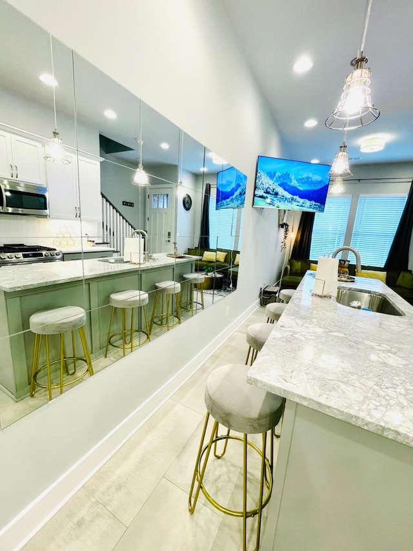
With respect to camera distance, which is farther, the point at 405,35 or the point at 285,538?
the point at 405,35

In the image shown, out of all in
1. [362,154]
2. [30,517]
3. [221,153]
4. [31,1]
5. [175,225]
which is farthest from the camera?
[362,154]

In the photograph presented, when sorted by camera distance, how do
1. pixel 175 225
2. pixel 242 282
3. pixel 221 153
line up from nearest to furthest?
pixel 175 225 < pixel 221 153 < pixel 242 282

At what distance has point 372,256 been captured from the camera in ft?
17.7

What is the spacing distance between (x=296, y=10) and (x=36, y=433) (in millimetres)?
3334

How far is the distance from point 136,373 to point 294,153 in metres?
5.51

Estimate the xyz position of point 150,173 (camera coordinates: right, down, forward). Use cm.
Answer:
(-37, -67, 142)

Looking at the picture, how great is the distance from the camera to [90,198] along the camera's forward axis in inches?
42.3

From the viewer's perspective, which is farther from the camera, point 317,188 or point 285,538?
point 317,188

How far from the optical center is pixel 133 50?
113 centimetres

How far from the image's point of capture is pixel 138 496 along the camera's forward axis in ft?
3.96

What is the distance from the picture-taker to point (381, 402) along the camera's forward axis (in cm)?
61

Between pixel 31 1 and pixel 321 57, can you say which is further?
pixel 321 57

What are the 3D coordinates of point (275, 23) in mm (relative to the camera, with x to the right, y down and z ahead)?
(598, -2193, 1876)

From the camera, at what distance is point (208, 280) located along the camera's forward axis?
245 cm

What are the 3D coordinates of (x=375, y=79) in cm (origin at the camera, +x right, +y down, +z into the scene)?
(193, -225, 247)

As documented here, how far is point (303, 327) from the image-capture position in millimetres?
1111

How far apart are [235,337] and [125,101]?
2.82 m

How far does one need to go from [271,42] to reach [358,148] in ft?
10.5

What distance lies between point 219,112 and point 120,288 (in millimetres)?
1835

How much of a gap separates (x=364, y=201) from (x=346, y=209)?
1.33 feet

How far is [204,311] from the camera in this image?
2361 mm

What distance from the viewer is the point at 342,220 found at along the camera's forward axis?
5598 mm
